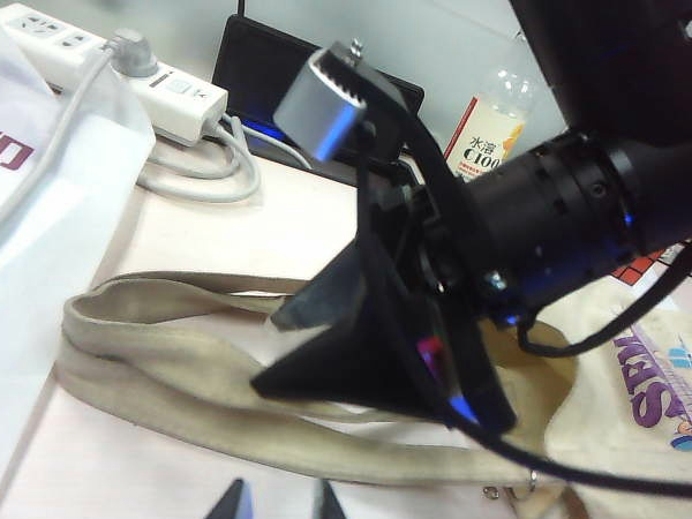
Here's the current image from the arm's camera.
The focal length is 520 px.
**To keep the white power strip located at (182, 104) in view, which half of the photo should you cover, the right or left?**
right

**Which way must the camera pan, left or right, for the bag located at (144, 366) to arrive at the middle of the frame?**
left

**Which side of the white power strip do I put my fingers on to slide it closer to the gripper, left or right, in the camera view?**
left

